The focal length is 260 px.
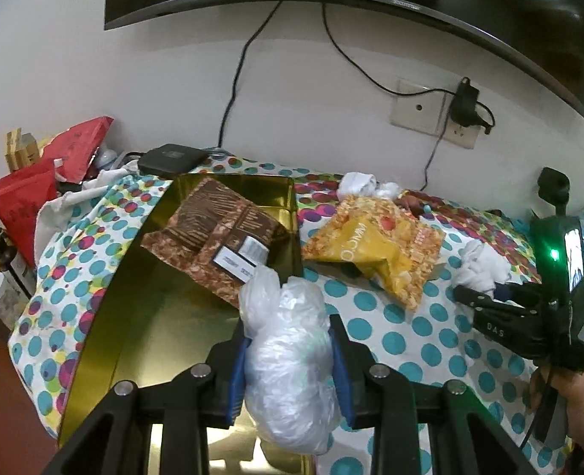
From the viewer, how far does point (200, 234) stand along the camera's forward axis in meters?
0.206

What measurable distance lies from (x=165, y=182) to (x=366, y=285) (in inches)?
13.68

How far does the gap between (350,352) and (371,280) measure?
20.1 centimetres

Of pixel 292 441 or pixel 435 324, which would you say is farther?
pixel 435 324

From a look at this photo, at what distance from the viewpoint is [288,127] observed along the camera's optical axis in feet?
1.454

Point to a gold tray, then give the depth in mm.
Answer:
(158, 323), 203 mm

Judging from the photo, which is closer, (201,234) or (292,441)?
(292,441)

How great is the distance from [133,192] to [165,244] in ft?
0.803

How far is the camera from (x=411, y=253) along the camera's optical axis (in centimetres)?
27.2

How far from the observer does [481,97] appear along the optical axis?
322 mm

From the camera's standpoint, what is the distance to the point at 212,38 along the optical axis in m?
0.350

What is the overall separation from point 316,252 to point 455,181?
1.197 feet

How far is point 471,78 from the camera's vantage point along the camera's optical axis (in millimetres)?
307

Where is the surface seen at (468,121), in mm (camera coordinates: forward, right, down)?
(315, 280, -188)

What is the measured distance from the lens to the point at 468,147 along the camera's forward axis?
38.5 cm

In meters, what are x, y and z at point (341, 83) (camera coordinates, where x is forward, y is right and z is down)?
(0.377, 0.083, -0.258)

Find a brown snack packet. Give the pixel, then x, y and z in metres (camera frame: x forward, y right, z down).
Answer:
[213,234], at (0.207, -0.064, -0.003)

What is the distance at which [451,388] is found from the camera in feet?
0.195

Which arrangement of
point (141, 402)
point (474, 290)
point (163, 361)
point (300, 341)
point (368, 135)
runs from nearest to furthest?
point (141, 402) < point (300, 341) < point (163, 361) < point (474, 290) < point (368, 135)

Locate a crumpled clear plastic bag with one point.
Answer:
(287, 357)
